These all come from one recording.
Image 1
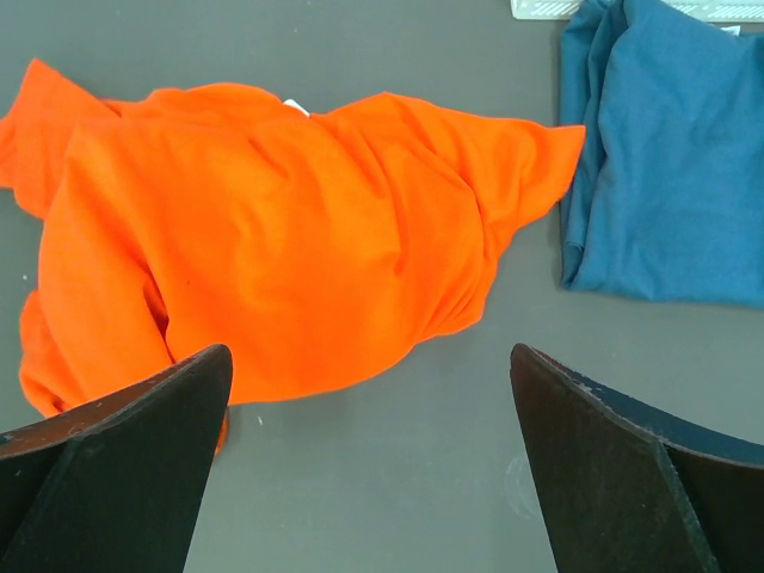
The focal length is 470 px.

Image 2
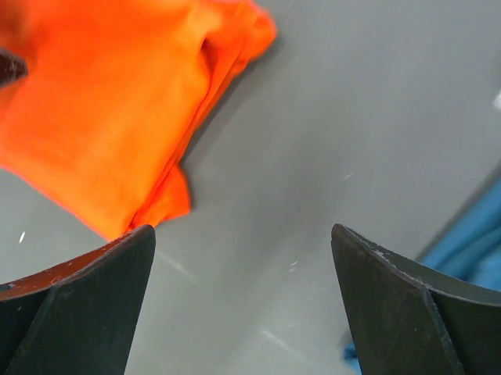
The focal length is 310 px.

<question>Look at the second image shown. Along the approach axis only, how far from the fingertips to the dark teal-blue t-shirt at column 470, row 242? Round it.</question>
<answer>0.03 metres</answer>
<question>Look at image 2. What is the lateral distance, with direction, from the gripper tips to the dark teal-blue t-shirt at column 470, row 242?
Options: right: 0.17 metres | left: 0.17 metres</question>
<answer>right: 0.17 metres</answer>
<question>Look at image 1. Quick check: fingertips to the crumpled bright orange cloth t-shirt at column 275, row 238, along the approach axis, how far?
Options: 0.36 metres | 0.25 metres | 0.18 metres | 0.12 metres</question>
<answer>0.12 metres</answer>
